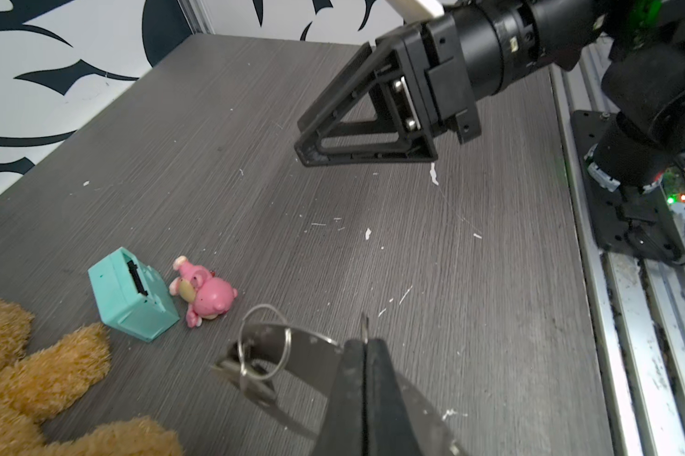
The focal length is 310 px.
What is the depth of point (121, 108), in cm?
52.9
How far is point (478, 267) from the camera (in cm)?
30.5
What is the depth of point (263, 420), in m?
0.24
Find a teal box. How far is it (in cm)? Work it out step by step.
Position in the image: (136, 307)
Edges: (104, 258), (157, 336)
Apparent span = √((157 - 104)² + (336 - 258)²) = 94 px
Real span ≈ 7.8 cm
Depth = focal length · real span / apparent span = 310 · 7.8 / 94 = 25.7 cm
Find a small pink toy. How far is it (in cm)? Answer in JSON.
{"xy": [207, 294], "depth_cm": 27.3}
